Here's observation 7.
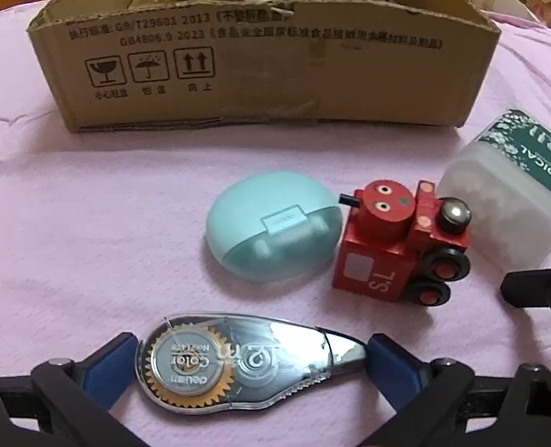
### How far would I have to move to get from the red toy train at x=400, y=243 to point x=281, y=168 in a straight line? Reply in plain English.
approx 87mm

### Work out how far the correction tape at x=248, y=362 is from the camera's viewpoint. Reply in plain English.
The correction tape at x=248, y=362 sits about 135mm away.

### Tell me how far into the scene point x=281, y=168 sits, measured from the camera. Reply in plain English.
Roughly 208mm from the viewpoint.

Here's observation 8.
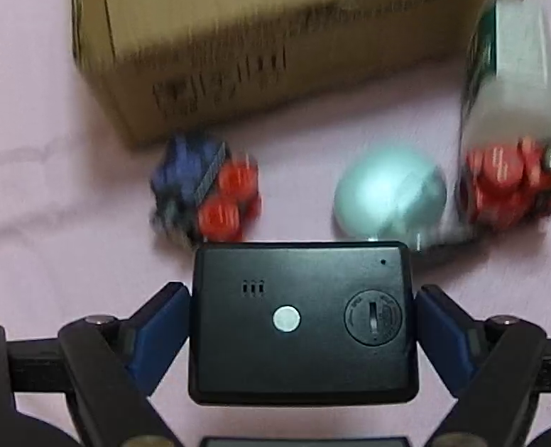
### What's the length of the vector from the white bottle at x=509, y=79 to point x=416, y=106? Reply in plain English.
They're about 74mm apart.

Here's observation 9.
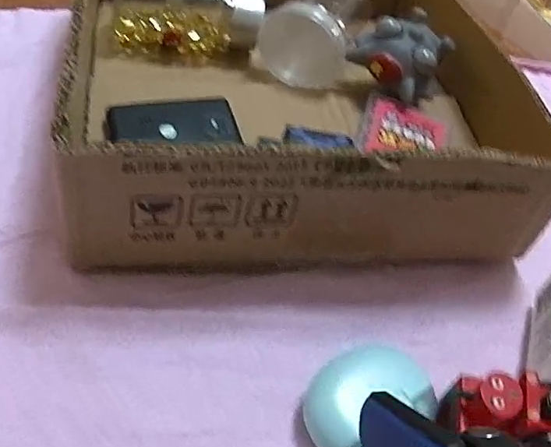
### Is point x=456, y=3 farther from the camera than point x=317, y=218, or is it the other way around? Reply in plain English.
point x=456, y=3

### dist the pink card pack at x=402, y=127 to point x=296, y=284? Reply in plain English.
About 119mm.

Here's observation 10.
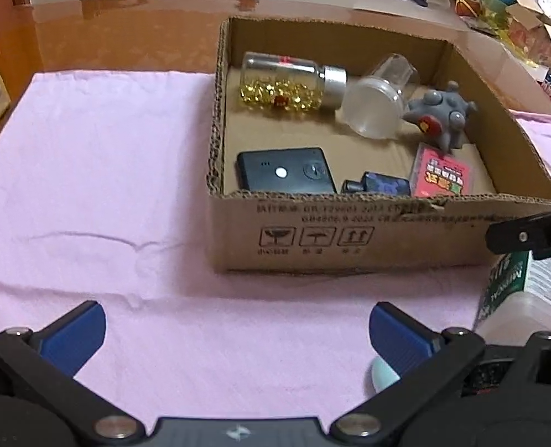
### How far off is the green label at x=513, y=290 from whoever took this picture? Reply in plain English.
The green label at x=513, y=290 sits about 223mm away.

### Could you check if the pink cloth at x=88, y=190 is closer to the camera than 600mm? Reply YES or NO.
YES

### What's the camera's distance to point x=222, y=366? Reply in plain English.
228mm or so.

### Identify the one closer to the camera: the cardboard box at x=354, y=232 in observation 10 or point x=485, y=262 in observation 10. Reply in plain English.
The cardboard box at x=354, y=232 in observation 10, by the look of it.

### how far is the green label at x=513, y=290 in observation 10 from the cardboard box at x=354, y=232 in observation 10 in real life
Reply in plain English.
110mm or so.

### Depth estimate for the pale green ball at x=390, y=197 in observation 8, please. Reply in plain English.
Maybe 248mm.

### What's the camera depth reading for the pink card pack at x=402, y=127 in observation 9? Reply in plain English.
About 329mm from the camera.

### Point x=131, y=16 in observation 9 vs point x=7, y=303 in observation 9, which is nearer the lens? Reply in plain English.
Pretty sure it's point x=7, y=303 in observation 9.

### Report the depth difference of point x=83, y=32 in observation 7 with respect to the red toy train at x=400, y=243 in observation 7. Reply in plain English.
Point x=83, y=32 in observation 7 is farther by 26mm.

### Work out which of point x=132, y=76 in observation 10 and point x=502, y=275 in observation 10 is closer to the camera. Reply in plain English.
Point x=502, y=275 in observation 10 is closer to the camera.

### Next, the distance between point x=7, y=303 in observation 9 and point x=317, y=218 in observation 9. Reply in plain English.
The distance is about 140mm.

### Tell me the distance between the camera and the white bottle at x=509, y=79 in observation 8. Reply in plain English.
It's about 224mm away.

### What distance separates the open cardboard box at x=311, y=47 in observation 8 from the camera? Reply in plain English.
Around 254mm.

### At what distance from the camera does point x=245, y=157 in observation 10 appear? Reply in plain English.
It's roughly 302mm from the lens.

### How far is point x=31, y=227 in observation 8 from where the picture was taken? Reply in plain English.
Depth: 272mm.

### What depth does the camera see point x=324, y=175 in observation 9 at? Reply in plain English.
It's roughly 232mm from the lens.

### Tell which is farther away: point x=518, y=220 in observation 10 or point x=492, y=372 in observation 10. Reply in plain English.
Point x=518, y=220 in observation 10.

